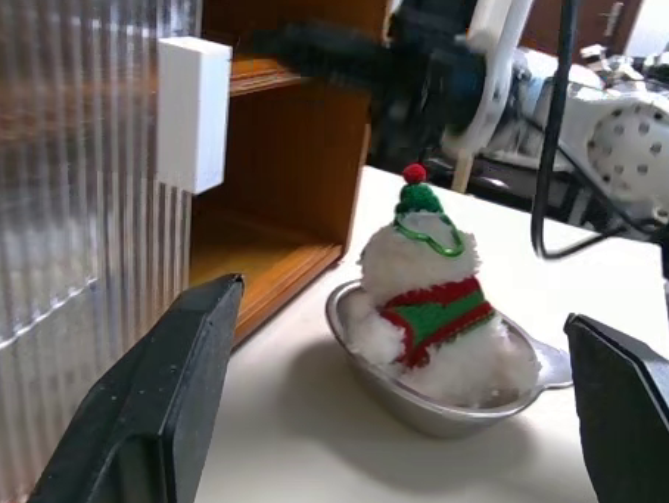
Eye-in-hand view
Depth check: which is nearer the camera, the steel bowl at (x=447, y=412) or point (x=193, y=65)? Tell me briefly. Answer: Should be point (x=193, y=65).
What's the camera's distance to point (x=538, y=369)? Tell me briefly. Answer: About 32.6cm.
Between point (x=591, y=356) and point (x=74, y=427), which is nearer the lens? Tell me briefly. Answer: Point (x=74, y=427), I think.
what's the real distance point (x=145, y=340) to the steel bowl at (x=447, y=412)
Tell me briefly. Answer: Roughly 24.4cm in a straight line.
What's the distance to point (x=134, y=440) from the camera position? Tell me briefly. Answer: Depth: 6.6cm.
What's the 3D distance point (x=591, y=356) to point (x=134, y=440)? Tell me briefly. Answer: Straight line: 7.3cm.
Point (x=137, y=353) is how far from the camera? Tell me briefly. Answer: Estimated at 7.8cm.
